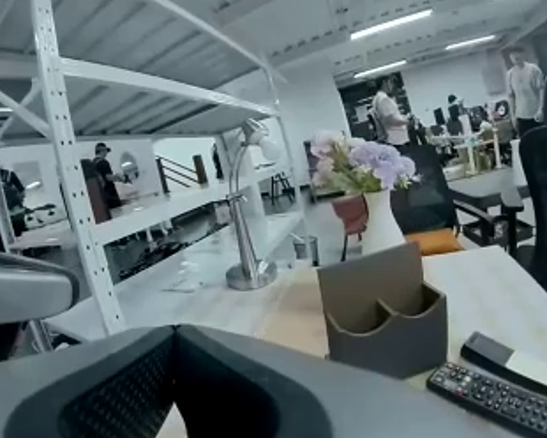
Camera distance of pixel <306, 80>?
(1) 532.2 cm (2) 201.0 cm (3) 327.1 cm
(1) 532.2 cm
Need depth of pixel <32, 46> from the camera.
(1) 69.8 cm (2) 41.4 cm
(1) 69.8 cm
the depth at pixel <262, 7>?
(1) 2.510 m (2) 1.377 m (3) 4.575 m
(1) 2.510 m
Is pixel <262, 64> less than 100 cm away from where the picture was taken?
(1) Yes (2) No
(2) No
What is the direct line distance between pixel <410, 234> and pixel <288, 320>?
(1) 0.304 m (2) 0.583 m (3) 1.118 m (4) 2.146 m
(3) 1.118 m
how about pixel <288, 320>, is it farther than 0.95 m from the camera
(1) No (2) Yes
(1) No
